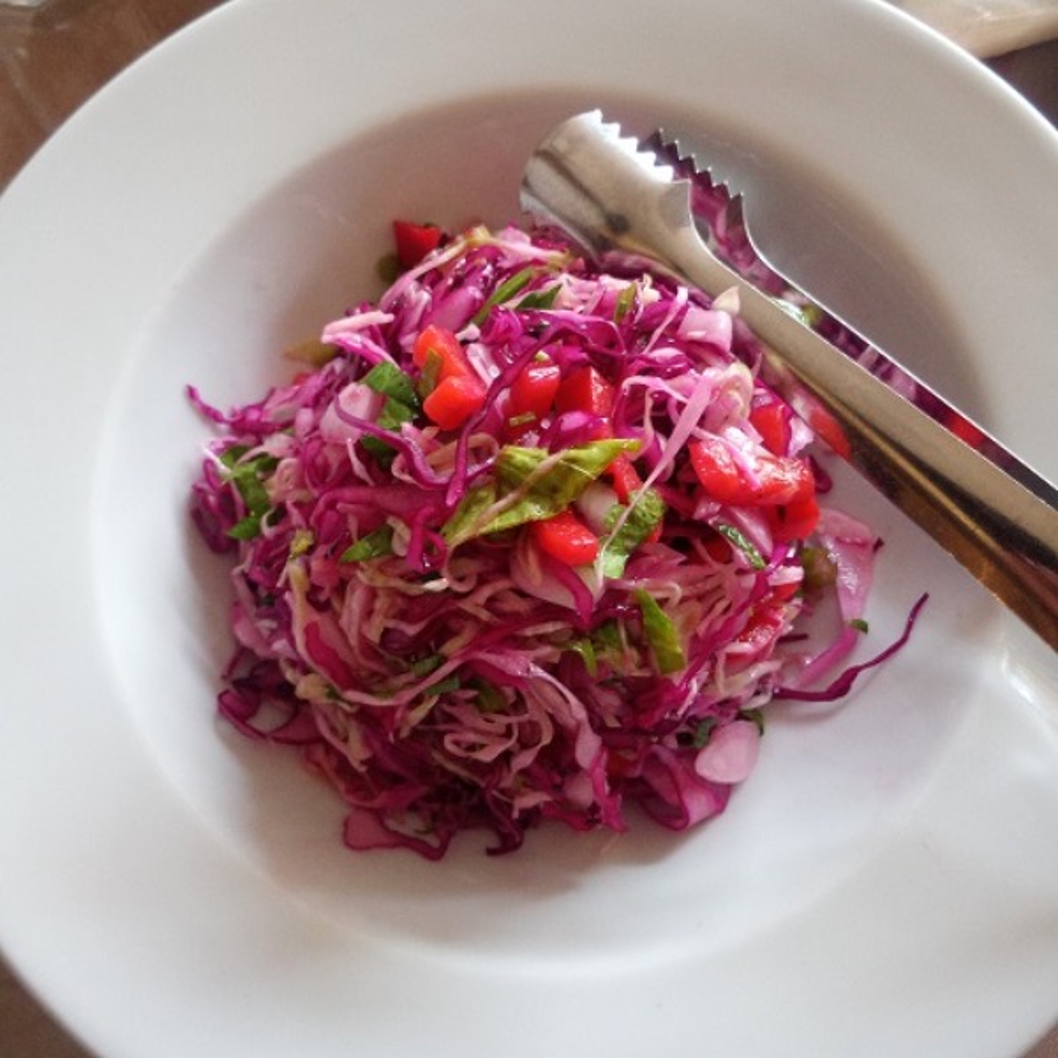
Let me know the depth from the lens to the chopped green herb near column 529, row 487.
Close to 382 mm.

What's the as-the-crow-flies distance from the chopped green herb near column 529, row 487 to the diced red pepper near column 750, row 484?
Best guess: 48 mm.

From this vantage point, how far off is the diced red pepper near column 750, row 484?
Somewhere near 393 mm.

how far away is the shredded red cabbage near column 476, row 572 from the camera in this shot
Looks like 392 mm.

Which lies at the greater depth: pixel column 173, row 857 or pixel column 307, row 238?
Pixel column 307, row 238 is the farther one.

